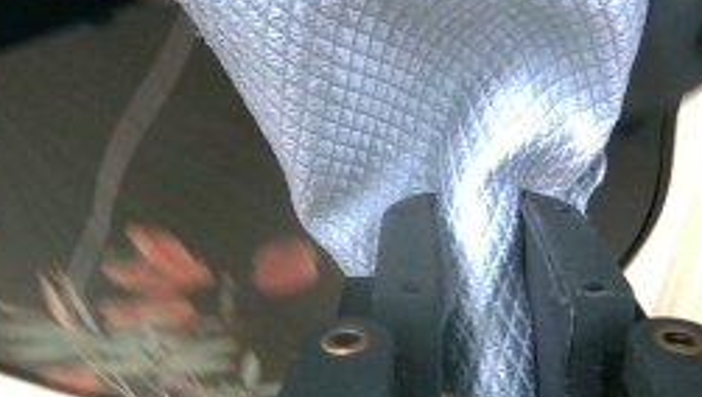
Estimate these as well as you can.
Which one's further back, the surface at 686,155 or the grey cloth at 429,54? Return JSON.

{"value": "surface at 686,155"}

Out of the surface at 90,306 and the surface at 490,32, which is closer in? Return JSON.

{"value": "surface at 490,32"}

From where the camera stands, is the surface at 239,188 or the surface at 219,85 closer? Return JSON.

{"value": "surface at 219,85"}

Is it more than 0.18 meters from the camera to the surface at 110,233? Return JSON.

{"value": false}

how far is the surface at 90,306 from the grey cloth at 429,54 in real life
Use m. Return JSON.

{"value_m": 0.111}

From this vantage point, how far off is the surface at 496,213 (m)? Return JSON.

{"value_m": 0.089}

